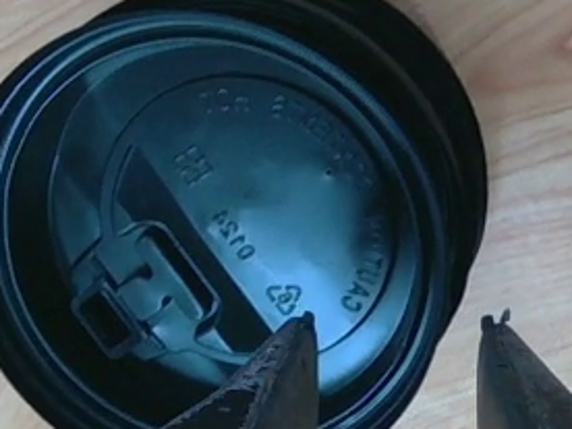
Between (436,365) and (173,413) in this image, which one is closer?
(173,413)

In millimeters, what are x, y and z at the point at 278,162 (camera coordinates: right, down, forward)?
(-1, -10, 168)

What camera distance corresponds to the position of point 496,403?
0.11 m

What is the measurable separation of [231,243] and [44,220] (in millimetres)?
38

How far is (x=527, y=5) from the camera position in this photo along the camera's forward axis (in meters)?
0.18

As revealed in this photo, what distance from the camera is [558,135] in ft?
0.63

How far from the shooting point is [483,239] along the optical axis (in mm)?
208

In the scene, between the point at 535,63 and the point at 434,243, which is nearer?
the point at 434,243

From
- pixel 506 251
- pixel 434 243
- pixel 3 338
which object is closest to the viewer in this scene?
pixel 434 243

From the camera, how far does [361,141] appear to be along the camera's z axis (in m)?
0.16

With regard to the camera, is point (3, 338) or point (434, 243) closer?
point (434, 243)

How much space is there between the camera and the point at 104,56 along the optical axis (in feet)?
0.55

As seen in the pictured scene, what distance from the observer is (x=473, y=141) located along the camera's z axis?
18.8 cm

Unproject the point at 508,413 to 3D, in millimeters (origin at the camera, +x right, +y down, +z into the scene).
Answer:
(26, 23, 100)

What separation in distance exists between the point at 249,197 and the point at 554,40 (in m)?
0.07

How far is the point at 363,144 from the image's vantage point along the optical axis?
0.16 m

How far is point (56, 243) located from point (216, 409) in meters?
0.09

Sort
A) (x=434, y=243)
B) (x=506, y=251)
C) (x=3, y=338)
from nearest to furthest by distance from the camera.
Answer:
(x=434, y=243) → (x=3, y=338) → (x=506, y=251)

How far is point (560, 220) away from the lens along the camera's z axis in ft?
0.65

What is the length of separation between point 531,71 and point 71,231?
10.0cm

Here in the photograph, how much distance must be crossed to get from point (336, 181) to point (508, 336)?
0.161 feet

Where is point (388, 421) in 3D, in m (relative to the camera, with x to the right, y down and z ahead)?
(0.021, 0.041, 0.176)
